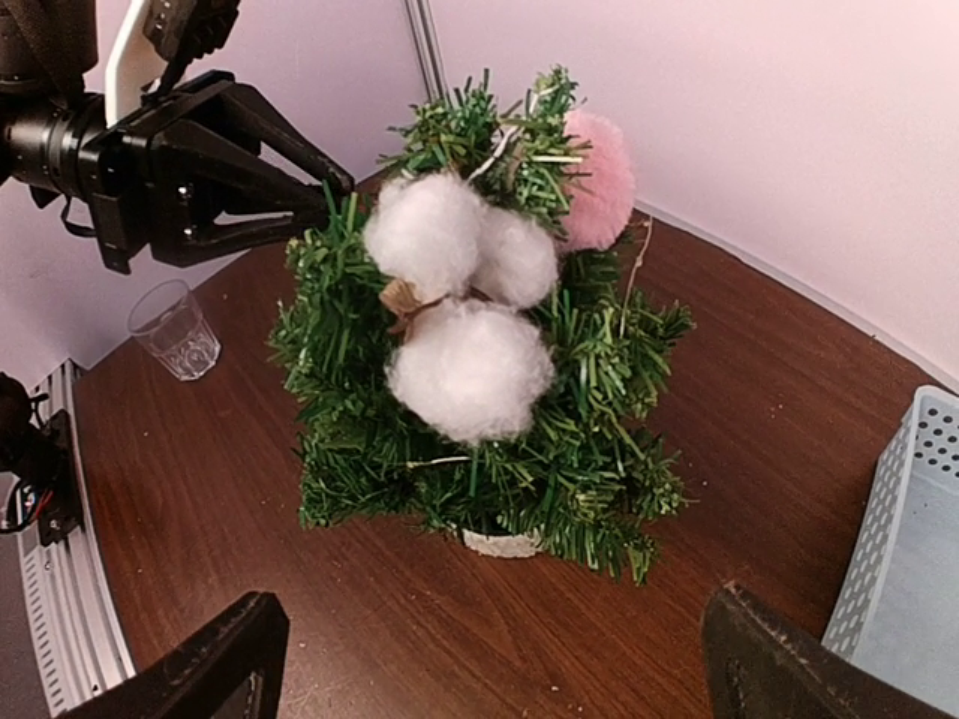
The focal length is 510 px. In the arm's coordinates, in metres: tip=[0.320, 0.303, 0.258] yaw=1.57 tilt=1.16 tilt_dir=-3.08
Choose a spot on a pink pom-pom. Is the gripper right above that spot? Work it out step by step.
Pink pom-pom: pixel (601, 205)
Spot straight below the gripper: (552, 699)
Offset right in the image ≈ 0.044 m
Offset up in the image ≈ 0.147 m
Image right, in the arm's axes = (cos(yaw), sin(yaw)) = (cos(1.57), sin(1.57)) = (0.001, 1.000)
Image up, in the arm's axes = (-sin(yaw), cos(yaw)) = (-1.000, 0.001)
Move = offset right × image right + offset up × image up = 0.044 × (0.001, 1.000) + 0.147 × (-1.000, 0.001) = (-0.147, 0.044) m
New position = tip + move = (0.320, 0.303) + (-0.147, 0.044) = (0.173, 0.347) m
Distance to move = √((-0.147)² + 0.044²) = 0.153 m
Lined up (within 0.02 m)? 0.153 ≥ 0.02, so no
